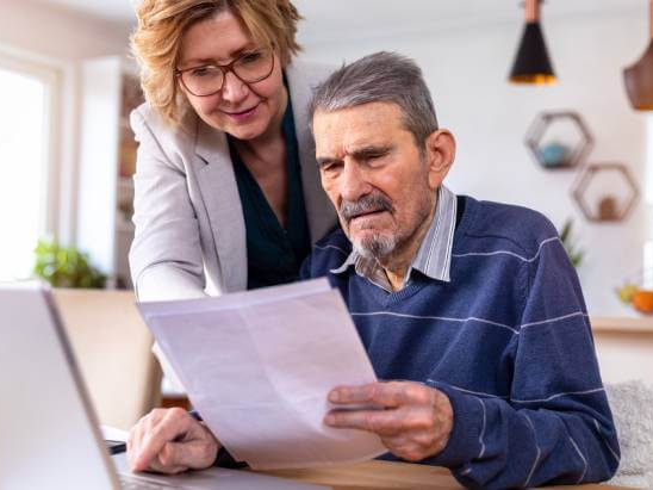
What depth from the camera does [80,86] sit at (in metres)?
6.31

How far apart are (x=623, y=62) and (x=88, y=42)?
12.4 feet

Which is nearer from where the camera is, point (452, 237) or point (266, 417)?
point (266, 417)

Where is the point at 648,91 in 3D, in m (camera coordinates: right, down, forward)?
(1.33, -0.63, 3.66)

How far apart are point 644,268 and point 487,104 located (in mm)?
1590

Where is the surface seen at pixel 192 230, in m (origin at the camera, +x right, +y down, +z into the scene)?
(-0.27, -0.03, 1.78)

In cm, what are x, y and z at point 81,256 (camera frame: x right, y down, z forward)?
(-161, 8, 592)

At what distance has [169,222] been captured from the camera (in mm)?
1742

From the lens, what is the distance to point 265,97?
163cm

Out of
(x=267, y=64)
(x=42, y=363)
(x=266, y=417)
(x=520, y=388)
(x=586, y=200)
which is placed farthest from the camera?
(x=586, y=200)

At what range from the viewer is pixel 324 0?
6.02 metres

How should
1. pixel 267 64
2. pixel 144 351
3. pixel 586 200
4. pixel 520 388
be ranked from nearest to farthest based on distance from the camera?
pixel 520 388 < pixel 267 64 < pixel 144 351 < pixel 586 200

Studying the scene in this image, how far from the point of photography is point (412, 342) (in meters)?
1.38

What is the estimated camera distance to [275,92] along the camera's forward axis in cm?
165

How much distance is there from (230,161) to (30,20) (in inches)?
187

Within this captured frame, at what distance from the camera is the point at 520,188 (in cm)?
629

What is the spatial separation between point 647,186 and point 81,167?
386 cm

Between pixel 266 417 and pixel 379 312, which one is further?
pixel 379 312

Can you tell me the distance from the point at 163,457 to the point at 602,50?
558 cm

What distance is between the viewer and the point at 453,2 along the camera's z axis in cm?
600

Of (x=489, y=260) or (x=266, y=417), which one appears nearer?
(x=266, y=417)

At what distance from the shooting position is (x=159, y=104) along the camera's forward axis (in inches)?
67.6

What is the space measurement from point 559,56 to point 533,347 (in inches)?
210
